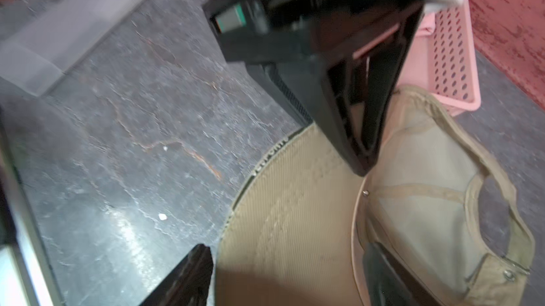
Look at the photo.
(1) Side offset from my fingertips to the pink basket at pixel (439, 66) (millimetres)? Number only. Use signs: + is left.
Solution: -251
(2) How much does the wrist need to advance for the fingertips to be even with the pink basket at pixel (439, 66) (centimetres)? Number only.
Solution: 30.9
